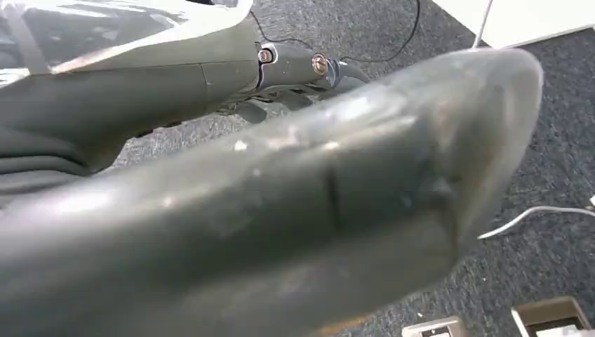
What's the camera's distance to pixel <544, 121>?
Looks like 69.5 cm.
Work out whether pixel <560, 265> or pixel <403, 36> is the more distant one.
Probably pixel <403, 36>.
Is pixel <497, 246> further away from the camera than pixel <302, 17>? True or false?
false
How far is pixel <572, 306> from me, looking through this camera?
Around 52.8 cm.
Estimate how far from the lens pixel <502, 323> is.
Looks like 52.5 cm.
Can you measure pixel <302, 17> to pixel <572, 306>?
Approximately 100.6 cm.
